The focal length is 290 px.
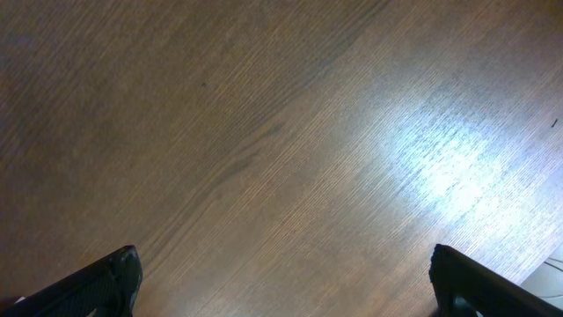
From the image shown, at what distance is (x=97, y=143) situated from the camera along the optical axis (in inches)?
10.94

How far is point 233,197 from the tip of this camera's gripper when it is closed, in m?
0.215

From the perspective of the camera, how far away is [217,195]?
302mm

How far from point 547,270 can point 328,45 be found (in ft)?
1.331

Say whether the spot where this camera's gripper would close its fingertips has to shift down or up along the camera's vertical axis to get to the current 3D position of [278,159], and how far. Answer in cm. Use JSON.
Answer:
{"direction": "up", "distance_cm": 3.2}

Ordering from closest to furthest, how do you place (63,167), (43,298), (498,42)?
(43,298), (63,167), (498,42)

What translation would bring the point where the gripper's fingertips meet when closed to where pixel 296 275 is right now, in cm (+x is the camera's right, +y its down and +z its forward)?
(2.1, 10.2, 23.7)

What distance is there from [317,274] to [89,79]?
12.35 inches

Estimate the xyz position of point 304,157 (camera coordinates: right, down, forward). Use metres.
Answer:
(0.027, 0.000, 0.303)

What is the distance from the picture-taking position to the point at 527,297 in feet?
0.205

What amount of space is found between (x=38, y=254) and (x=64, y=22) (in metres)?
0.233

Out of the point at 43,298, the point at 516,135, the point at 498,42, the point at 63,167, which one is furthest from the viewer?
the point at 516,135

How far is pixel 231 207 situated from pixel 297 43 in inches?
7.11

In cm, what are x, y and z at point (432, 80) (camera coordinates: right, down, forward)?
(16.3, -8.1, 30.1)

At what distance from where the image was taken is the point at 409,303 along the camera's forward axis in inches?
14.06

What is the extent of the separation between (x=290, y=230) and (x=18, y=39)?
316mm

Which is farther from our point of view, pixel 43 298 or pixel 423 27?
pixel 423 27

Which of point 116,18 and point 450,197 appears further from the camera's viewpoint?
point 450,197

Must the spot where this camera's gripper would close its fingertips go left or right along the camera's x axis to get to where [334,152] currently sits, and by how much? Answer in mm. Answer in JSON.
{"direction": "right", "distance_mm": 60}

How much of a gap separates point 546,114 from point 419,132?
154mm

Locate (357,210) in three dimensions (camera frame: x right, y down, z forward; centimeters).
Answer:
(8.9, 6.0, 32.3)

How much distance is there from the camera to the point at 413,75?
29.7 cm

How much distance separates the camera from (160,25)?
0.263 m

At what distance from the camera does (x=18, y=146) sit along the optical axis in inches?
10.66

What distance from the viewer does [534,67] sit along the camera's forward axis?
12.19 inches

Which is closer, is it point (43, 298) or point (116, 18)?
point (43, 298)

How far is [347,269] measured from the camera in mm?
337
